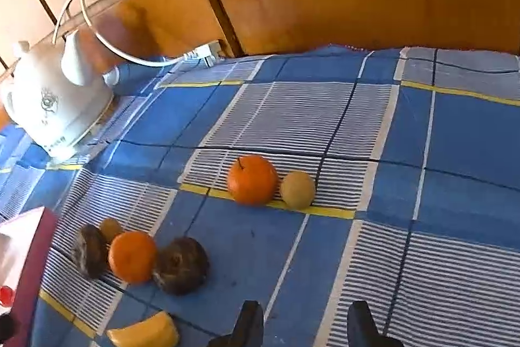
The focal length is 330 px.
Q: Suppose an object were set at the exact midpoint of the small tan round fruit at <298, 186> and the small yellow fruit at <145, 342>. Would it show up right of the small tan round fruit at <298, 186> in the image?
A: no
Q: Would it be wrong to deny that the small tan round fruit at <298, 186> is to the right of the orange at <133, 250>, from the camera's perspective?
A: yes
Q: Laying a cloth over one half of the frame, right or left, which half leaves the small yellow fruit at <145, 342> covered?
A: left
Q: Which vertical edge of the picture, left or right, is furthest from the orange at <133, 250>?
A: right
